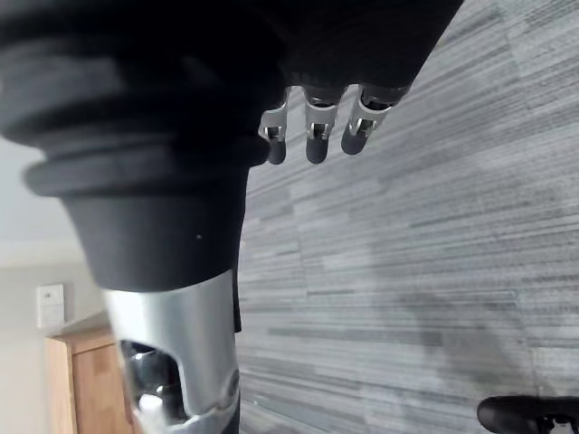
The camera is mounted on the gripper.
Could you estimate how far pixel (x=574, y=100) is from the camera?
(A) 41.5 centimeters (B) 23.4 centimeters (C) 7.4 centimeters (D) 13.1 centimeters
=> A
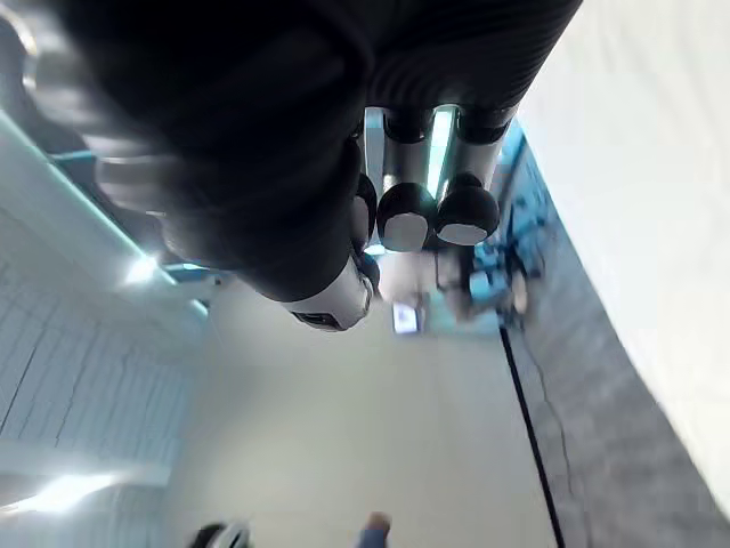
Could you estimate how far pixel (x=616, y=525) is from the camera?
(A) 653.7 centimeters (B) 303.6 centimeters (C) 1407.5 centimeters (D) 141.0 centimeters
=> D
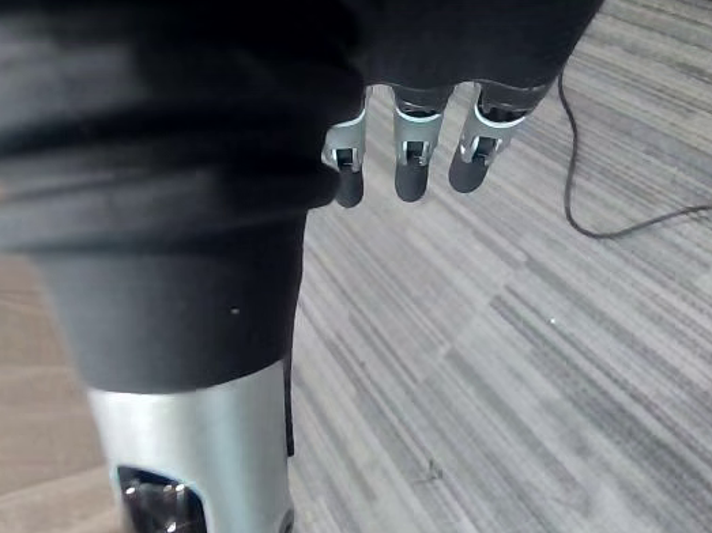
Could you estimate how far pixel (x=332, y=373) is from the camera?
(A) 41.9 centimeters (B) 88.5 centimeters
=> B
